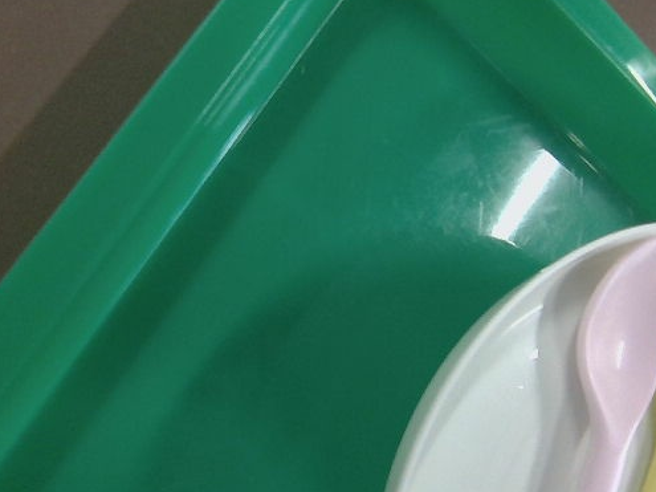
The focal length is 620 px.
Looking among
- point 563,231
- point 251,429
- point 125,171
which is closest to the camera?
point 125,171

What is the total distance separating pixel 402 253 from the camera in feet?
0.636

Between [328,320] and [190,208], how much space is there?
5.2 cm

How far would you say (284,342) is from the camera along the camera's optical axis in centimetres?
18.0

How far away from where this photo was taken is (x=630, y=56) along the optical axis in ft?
0.631

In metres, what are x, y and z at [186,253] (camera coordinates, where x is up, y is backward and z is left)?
(-0.002, -0.171, 0.039)

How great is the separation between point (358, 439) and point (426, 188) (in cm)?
8.1

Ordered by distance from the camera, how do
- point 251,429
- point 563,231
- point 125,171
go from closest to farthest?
point 125,171
point 251,429
point 563,231

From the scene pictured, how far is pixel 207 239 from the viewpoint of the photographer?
17.3cm

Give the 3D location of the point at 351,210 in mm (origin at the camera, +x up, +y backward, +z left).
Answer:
(11, -188, -7)

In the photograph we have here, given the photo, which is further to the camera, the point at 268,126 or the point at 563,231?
the point at 563,231

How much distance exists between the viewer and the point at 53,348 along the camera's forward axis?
0.504 feet

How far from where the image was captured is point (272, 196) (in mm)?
179

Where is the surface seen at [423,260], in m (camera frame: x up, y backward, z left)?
(-0.005, -0.196, -0.030)

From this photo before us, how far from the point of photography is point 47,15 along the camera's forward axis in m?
0.163

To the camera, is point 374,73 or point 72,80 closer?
point 72,80

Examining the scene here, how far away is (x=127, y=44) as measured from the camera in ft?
0.555

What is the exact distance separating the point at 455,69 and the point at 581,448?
0.121 m

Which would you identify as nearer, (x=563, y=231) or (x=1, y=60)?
(x=1, y=60)

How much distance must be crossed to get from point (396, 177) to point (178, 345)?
0.083m

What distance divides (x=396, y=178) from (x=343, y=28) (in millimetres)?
48

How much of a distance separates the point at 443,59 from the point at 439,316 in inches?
3.25

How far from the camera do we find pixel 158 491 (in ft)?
0.550
